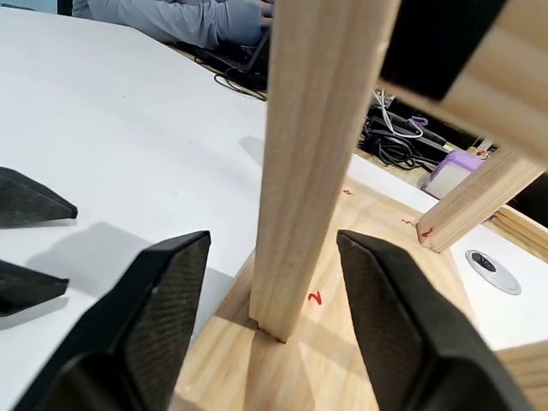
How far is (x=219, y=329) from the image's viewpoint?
0.11 meters

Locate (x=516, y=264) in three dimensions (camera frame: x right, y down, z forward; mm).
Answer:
(286, 50, 303)

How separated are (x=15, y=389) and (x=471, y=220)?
0.953ft

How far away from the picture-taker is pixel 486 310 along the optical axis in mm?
214

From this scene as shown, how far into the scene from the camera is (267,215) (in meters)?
0.07

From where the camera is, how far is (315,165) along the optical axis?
6.1 cm

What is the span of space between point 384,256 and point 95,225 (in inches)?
5.78

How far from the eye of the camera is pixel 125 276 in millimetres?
65

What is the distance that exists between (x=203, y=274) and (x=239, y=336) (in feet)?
0.10

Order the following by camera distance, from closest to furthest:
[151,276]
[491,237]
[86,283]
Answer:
[151,276] < [86,283] < [491,237]

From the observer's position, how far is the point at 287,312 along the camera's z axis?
0.10m

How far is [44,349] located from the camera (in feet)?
0.31

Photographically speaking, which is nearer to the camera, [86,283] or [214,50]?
[86,283]

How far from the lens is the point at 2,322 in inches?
3.73

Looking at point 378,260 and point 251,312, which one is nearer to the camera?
point 378,260

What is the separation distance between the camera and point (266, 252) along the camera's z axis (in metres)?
0.08

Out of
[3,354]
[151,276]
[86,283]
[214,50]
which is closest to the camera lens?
[151,276]

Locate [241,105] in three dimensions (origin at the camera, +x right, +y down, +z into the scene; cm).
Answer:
(-4.9, -18.1, 40.7)

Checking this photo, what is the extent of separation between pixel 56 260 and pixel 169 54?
1.662 feet

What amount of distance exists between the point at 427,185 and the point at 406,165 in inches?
3.35

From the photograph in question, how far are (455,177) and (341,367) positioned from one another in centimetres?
39.1

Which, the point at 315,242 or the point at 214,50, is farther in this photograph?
the point at 214,50

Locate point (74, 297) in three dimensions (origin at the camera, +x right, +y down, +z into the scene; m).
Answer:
(-0.085, 0.033, 0.111)
